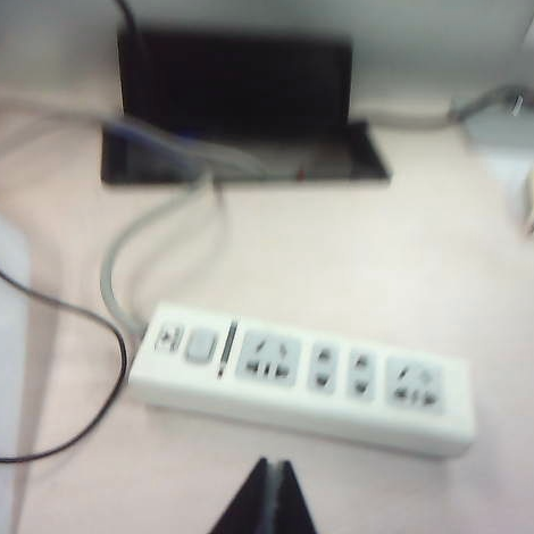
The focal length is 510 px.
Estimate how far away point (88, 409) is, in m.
0.297
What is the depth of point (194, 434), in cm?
29.7
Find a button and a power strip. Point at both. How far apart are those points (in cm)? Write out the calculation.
Button: pixel (199, 351), depth ≈ 29.5 cm
Power strip: pixel (250, 369), depth ≈ 29.3 cm
Gap in the image plane ≈ 3.1 cm
Depth gap = 29.5 − 29.3 = 0.2 cm
Straight-line distance = √(gap in the image plane² + depth gap²) = √(3.1² + 0.2²) = 3.1 cm
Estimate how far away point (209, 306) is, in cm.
36.2
